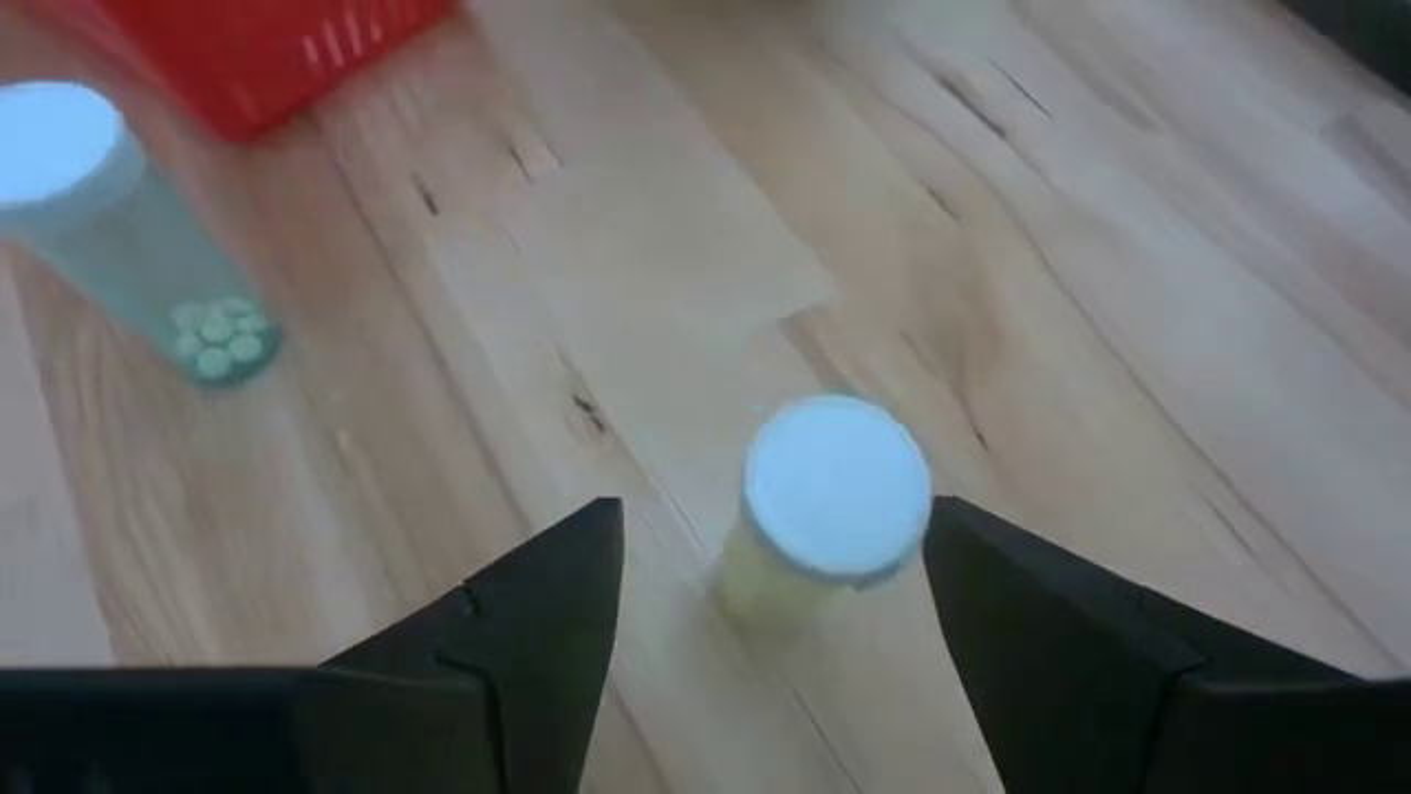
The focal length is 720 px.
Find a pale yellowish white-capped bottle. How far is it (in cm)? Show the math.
Location: (834, 495)
Edge pixels: (740, 495), (922, 543)
Size in pixels = sqrt((922 - 740)**2 + (543 - 495)**2) = 188 px
Physical size ~ 2.4 cm
Depth = focal length * physical size / size in pixels = 720 * 2.4 / 188 = 9.2 cm
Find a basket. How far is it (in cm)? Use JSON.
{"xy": [263, 45], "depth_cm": 17.3}
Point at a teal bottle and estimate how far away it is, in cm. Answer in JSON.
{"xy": [91, 199], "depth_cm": 11.2}
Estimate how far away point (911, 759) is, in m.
0.147
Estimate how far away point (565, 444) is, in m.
0.165
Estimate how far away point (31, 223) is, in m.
0.110
